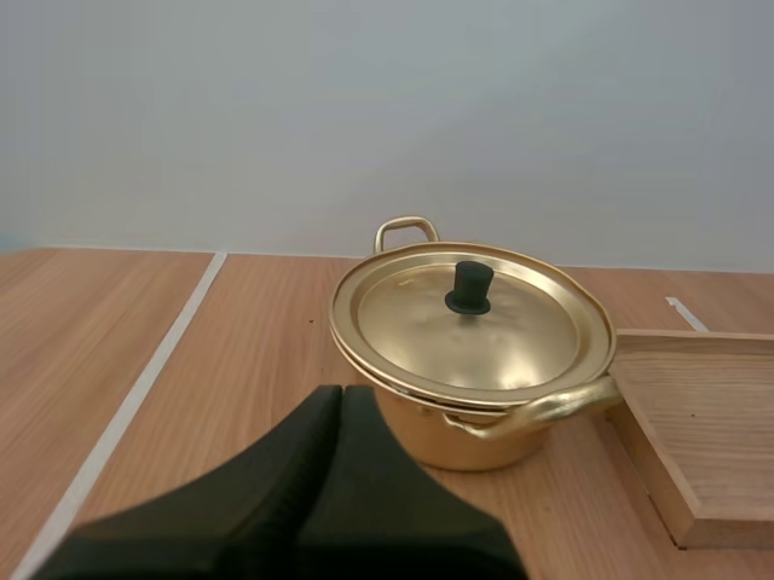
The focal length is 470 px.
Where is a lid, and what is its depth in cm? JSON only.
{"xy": [474, 325], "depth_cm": 26.7}
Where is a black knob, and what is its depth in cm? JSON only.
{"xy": [474, 277], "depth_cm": 26.9}
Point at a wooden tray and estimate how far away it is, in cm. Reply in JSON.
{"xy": [694, 423], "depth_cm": 30.2}
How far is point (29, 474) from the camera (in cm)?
25.5
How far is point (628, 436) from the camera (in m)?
0.290
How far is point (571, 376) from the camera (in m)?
0.238
